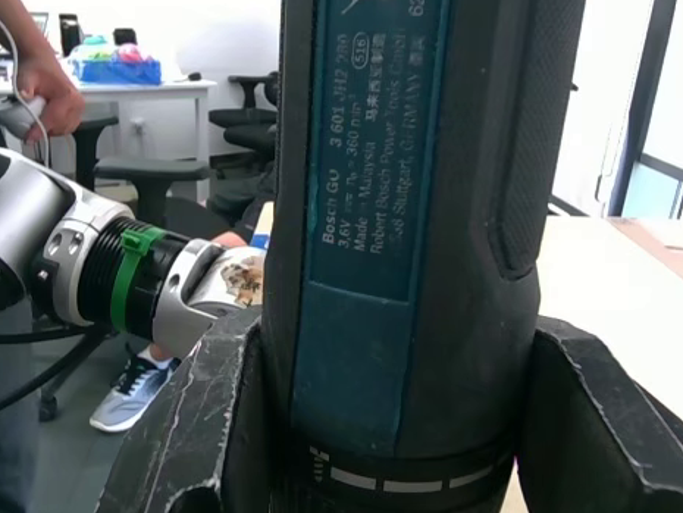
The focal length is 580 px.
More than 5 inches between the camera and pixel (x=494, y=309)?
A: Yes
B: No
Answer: B: No
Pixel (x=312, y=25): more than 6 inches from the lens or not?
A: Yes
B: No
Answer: B: No
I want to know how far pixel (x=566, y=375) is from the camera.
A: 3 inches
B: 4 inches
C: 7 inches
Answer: A: 3 inches
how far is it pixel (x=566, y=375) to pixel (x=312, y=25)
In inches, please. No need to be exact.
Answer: 2 inches
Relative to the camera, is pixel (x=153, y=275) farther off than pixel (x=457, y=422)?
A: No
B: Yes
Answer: B: Yes
